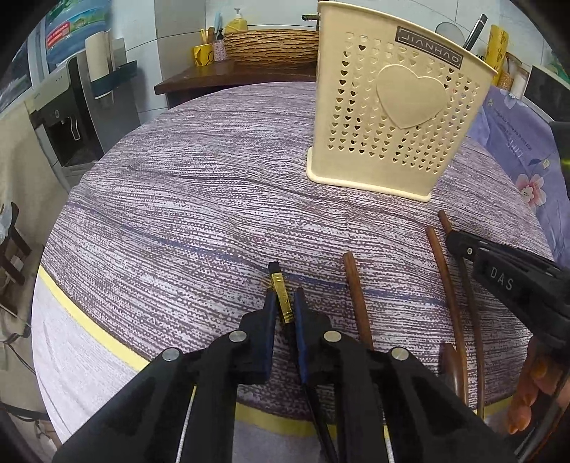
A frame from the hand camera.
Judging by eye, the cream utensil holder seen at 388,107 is 122 mm from the camera.
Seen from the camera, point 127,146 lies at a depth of 238 mm.
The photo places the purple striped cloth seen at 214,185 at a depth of 186 mm.
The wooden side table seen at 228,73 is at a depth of 499 mm.
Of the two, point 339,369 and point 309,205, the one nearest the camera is point 339,369.
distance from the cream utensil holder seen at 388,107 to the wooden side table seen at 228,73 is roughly 603 mm
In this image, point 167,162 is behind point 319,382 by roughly 142 mm.
